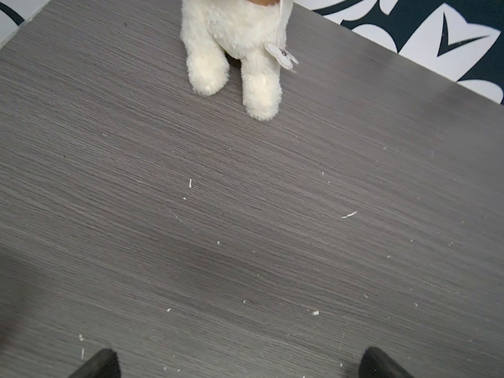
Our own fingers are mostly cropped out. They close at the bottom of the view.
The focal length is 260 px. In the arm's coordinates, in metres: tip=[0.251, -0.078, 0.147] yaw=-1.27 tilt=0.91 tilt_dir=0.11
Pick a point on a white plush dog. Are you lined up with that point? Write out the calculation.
White plush dog: at (239, 27)
Where the gripper would land, going straight down: (197, 351)
Offset right in the picture: about 0.016 m
Offset up in the picture: about 0.269 m
Picture right, in the arm's axes = (cos(yaw), sin(yaw)) = (cos(-1.27), sin(-1.27)) = (0.296, -0.955)
Picture up, in the arm's axes = (-sin(yaw), cos(yaw)) = (0.955, 0.296)
Move = offset right * picture right + offset up * picture up = 0.016 * (0.296, -0.955) + 0.269 * (0.955, 0.296) = (0.262, 0.064) m
Goal = tip + move = (0.251, -0.078) + (0.262, 0.064) = (0.513, -0.014) m
Distance to move = sqrt(0.262^2 + 0.064^2) = 0.270 m
Lined up (within 0.02 m)? 0.270 >= 0.02, so no
